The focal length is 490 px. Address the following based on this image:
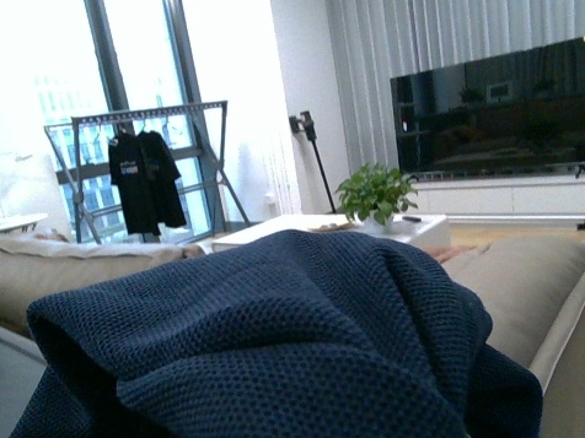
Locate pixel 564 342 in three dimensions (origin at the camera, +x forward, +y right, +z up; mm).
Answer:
(758, 424, -194)

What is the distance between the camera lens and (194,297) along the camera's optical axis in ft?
0.256

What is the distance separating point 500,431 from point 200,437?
0.083 meters

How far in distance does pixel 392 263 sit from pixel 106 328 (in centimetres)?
4.9

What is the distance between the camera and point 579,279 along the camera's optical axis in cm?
94.7

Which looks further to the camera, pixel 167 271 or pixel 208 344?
pixel 167 271

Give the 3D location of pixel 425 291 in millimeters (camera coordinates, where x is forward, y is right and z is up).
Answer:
(81, 22, -12)

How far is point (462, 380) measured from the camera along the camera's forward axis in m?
0.071

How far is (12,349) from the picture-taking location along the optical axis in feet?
1.681

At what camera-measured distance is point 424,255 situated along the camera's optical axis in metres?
0.092

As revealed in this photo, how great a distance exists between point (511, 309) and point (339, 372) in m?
0.768

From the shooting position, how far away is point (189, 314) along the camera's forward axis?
7.2cm

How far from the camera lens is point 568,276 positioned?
919 millimetres

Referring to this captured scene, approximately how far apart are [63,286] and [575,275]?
94.1 cm

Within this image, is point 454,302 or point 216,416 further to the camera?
point 454,302

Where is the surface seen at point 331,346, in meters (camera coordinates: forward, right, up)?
(0.062, 0.005, -0.016)

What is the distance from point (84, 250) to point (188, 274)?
0.837m

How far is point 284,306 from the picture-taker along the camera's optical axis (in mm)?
65

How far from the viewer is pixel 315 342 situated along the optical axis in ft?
0.207
